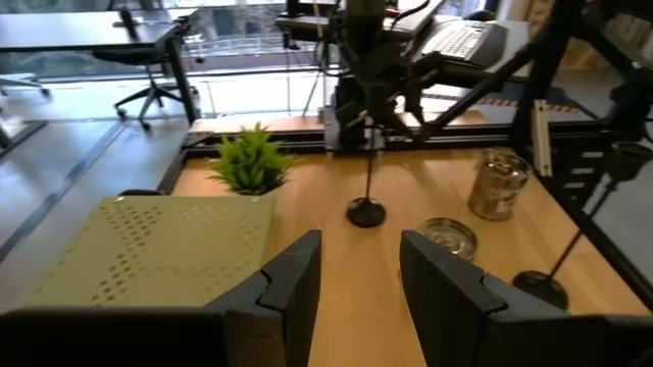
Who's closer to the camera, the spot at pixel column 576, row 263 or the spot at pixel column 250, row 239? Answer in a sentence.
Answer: The spot at pixel column 250, row 239 sits closer.
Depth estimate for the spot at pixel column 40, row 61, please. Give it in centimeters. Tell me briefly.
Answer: Roughly 322.3 cm from the viewpoint.
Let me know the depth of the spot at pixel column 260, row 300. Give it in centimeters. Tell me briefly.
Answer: Roughly 6.2 cm from the viewpoint.
